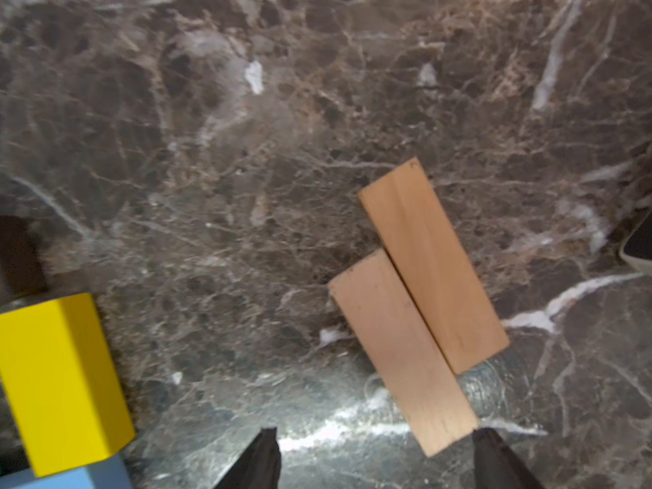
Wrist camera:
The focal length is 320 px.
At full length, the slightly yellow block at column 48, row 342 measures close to 6 cm.
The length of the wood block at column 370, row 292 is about 7 cm.
